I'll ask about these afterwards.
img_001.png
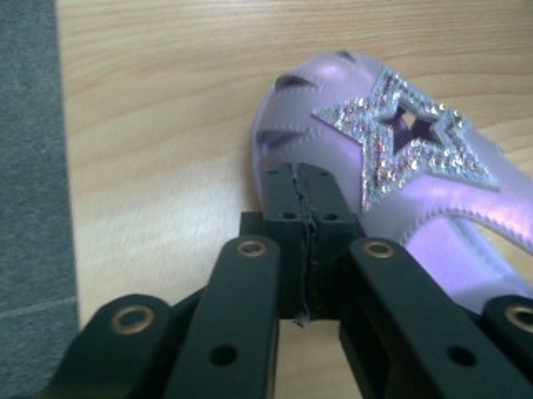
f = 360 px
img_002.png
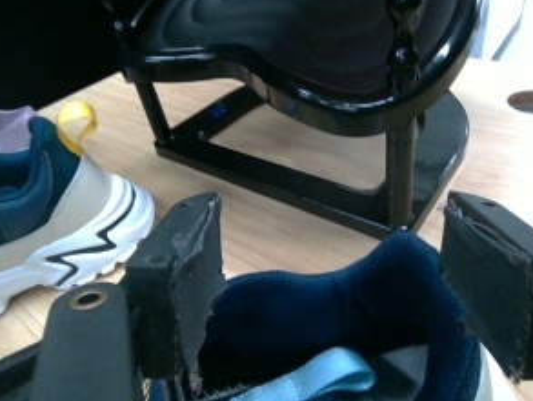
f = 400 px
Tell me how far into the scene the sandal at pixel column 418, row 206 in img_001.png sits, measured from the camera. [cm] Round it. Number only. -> 10
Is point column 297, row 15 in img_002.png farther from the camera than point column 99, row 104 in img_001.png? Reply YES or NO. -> YES.
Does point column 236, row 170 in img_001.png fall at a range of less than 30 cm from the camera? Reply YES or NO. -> YES.
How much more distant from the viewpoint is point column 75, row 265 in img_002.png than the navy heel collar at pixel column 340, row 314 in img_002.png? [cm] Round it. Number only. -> 12
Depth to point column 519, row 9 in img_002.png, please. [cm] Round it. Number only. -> 189
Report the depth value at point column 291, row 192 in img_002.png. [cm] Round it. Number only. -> 30
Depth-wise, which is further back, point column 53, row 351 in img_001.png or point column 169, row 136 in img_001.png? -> point column 53, row 351 in img_001.png
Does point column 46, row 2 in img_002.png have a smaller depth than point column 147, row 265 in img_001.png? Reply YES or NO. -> NO.
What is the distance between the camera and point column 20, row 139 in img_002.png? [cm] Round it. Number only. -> 38
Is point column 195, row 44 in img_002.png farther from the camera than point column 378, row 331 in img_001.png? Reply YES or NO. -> YES.
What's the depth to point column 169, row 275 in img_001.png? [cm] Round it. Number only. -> 12
